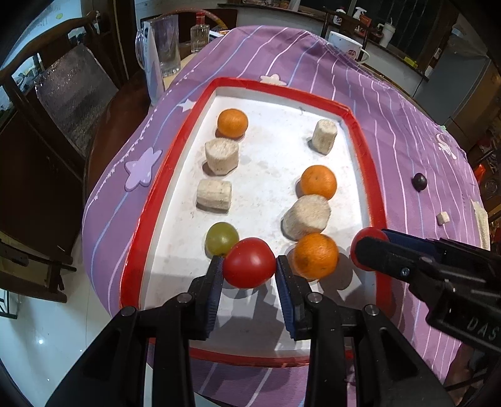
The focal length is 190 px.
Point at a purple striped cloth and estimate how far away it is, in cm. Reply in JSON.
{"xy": [406, 143], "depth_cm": 26.9}
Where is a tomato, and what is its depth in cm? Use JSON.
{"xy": [249, 263], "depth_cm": 10.7}
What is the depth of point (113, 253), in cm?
15.9
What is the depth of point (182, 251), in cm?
14.8
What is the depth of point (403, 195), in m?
0.210
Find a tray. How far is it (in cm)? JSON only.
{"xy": [249, 334], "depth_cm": 12.5}
